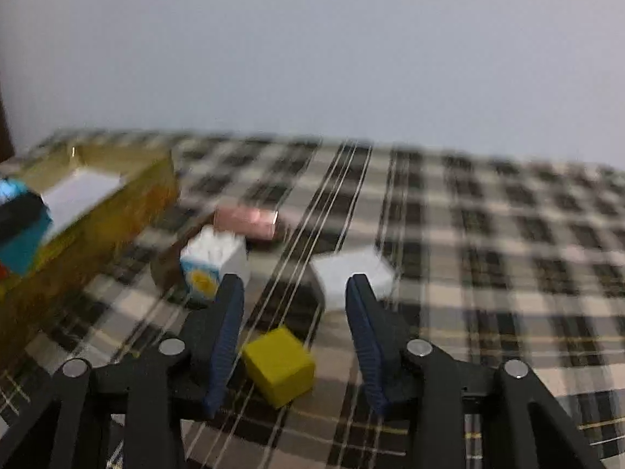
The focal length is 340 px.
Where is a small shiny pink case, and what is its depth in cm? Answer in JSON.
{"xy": [256, 224], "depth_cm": 20.3}
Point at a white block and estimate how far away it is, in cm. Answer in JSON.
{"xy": [332, 270], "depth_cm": 20.6}
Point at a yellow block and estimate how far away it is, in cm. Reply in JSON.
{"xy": [281, 366], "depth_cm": 13.9}
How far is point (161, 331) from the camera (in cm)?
18.7
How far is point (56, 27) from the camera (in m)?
0.489
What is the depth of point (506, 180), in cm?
34.3
